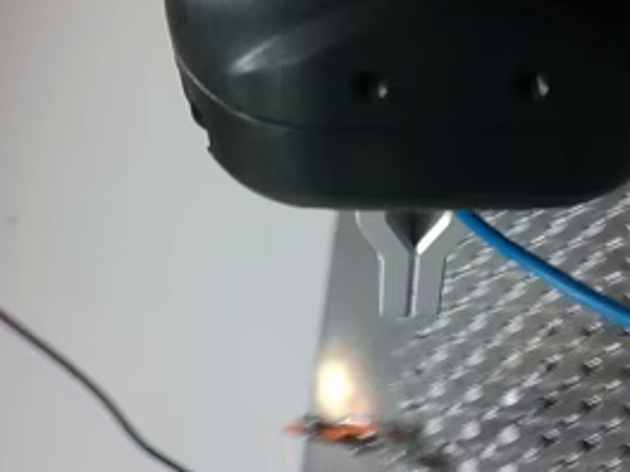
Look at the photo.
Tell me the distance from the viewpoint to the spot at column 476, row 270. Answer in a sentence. I'd say 41.1 cm.
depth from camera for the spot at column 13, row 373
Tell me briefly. Close to 50.8 cm.
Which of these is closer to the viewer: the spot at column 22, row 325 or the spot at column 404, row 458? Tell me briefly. The spot at column 404, row 458, it seems.
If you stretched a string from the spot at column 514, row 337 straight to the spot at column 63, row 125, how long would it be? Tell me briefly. approx 38.8 cm
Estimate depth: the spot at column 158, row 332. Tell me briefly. Estimated at 48.5 cm.
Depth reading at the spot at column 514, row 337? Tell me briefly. Approximately 39.0 cm.
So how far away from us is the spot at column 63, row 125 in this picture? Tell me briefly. Close to 58.4 cm.
